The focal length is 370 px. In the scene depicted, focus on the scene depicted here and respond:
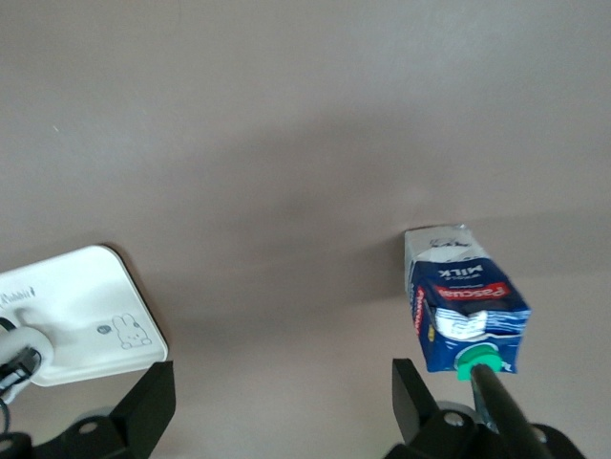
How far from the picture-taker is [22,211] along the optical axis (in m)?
0.54

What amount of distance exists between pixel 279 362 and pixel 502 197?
389mm

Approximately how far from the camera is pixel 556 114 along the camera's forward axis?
1.253 feet

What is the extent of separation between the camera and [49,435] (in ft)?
2.41

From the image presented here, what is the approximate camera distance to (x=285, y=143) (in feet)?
1.45

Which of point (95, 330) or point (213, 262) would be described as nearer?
point (213, 262)

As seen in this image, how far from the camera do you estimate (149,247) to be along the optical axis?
1.729 feet

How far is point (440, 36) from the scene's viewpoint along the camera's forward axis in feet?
1.22

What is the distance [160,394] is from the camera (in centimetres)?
13.5

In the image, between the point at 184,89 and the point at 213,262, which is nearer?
the point at 184,89

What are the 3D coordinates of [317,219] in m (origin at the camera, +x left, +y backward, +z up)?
(-0.012, -0.470, 0.015)

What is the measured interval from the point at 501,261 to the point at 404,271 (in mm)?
117

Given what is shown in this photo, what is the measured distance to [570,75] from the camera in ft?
1.21

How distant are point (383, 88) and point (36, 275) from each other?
58.3cm

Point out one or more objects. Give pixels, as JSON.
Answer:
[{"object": "green cap", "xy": [474, 363]}]

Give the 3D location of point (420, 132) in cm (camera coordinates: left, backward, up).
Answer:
(-12.6, -41.1, 11.0)

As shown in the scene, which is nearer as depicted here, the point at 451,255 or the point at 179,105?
the point at 451,255

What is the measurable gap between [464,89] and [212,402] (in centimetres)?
59.8
